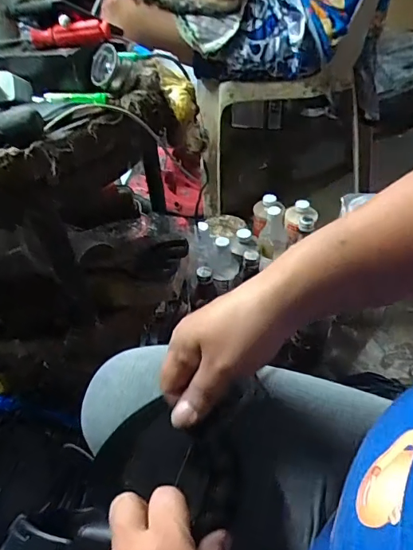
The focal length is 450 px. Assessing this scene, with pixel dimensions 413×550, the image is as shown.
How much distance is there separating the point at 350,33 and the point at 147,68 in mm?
515

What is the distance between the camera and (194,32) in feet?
2.790

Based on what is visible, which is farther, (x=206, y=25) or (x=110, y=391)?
(x=206, y=25)

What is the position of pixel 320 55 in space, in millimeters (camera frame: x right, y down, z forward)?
(221, -424, 885)

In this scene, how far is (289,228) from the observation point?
3.394 feet

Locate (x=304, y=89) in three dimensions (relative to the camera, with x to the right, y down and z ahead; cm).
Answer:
(20.5, -38.9, 96.1)

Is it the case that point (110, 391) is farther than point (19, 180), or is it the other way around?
point (19, 180)

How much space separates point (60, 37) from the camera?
52.4 cm

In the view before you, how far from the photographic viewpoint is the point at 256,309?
29.1 centimetres

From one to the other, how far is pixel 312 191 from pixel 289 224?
41.4 cm

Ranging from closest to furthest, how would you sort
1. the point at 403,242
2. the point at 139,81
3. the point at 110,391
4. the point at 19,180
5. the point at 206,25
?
the point at 403,242 < the point at 110,391 < the point at 19,180 < the point at 139,81 < the point at 206,25

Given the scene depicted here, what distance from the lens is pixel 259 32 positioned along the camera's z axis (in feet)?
2.820

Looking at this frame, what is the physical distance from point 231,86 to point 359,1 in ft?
0.903

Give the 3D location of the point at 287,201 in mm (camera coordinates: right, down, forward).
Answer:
(252, -228, 1415)

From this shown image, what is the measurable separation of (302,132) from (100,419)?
1.457 metres

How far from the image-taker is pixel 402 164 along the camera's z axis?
1.195m

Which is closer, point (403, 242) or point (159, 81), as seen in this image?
point (403, 242)

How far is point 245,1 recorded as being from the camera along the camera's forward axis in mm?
823

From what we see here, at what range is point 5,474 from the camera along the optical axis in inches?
28.90

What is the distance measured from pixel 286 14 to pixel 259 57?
0.293 feet

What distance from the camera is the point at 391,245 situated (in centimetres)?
28.4

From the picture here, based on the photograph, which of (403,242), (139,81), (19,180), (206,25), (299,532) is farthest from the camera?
(206,25)

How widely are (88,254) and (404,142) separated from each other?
41.56 inches
